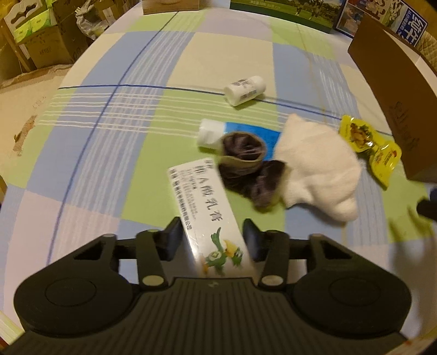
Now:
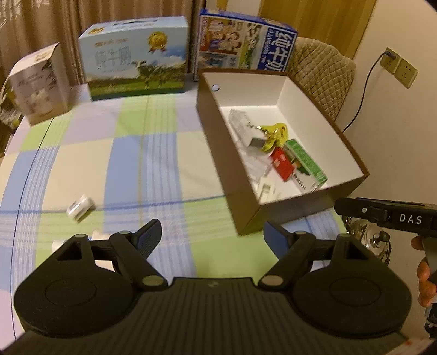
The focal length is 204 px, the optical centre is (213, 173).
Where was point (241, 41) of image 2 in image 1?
[385, 10]
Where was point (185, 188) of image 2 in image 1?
[363, 114]
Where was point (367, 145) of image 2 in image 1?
out of view
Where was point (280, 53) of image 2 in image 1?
[413, 35]
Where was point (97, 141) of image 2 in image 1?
[250, 39]
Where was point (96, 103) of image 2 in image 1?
[236, 11]
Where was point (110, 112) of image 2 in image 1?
[257, 21]
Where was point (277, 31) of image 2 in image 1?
[414, 15]
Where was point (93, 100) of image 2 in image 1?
[231, 7]
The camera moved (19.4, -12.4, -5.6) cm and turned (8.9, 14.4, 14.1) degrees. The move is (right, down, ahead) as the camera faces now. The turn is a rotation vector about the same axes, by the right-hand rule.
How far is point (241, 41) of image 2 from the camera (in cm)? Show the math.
Match in image 1: (385, 10)
Lens distortion: too large to triangulate
Depth by eye ≈ 47.6 cm
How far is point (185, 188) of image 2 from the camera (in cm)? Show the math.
Match in image 1: (363, 114)
Lens distortion: too large to triangulate
Depth by eye ≈ 37.1 cm
